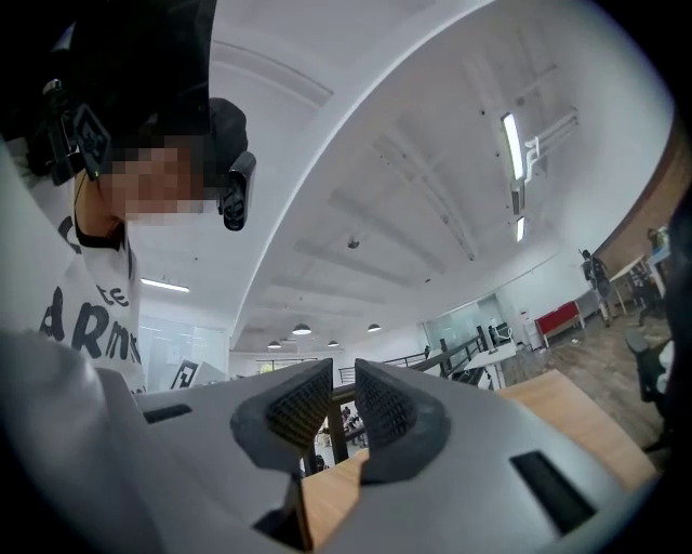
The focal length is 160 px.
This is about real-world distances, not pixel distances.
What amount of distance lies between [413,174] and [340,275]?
3156 mm

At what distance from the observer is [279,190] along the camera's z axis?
2.305 meters

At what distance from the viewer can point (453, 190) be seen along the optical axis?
8.231 ft

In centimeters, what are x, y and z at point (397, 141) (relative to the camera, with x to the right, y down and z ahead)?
(69.4, -184.1, 173.1)

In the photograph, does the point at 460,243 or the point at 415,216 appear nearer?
the point at 415,216

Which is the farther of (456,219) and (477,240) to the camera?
(477,240)

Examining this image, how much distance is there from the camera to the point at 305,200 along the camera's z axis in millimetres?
1048

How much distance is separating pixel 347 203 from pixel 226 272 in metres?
3.506

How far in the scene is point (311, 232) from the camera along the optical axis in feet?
10.416

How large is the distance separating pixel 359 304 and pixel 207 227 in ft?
18.302

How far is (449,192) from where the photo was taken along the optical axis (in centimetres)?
253.2

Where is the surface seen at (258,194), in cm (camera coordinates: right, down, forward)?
(-138.7, -137.8, 228.0)

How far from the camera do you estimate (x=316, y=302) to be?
565.8 cm

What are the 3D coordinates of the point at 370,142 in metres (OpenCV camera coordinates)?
(0.144, -0.785, 0.765)

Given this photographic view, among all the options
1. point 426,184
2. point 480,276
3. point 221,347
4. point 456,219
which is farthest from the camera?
point 480,276

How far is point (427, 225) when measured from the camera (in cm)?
334.7

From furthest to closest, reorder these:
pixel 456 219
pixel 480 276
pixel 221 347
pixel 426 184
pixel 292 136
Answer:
pixel 480 276 > pixel 221 347 > pixel 456 219 > pixel 426 184 > pixel 292 136

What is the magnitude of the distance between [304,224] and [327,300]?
15.120 feet

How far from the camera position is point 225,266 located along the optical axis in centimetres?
356.1

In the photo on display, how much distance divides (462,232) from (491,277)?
7.598ft

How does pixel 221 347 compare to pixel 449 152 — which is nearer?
pixel 449 152

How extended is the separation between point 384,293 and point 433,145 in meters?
5.187

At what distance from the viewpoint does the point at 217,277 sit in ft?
12.672
